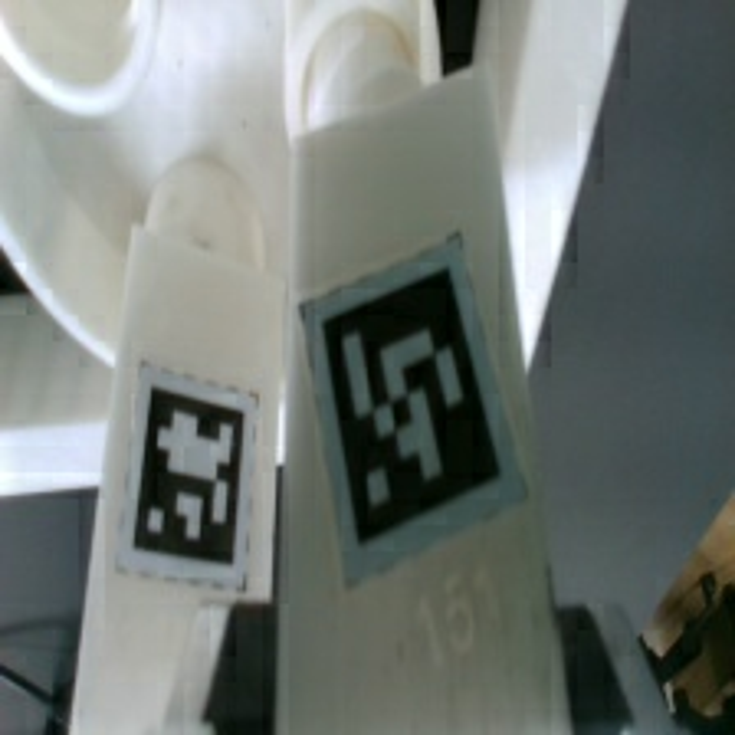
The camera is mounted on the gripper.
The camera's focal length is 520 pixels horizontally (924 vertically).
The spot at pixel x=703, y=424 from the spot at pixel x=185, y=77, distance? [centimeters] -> Straight line: 24.5 cm.
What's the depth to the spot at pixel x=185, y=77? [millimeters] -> It's 135 mm away.
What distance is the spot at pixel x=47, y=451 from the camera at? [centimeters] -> 15.9 cm or so.
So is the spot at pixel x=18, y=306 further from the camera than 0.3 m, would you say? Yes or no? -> no
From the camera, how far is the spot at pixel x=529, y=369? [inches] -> 8.5 in, roughly.
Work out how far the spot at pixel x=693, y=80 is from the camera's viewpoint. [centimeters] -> The depth is 15.6 cm.
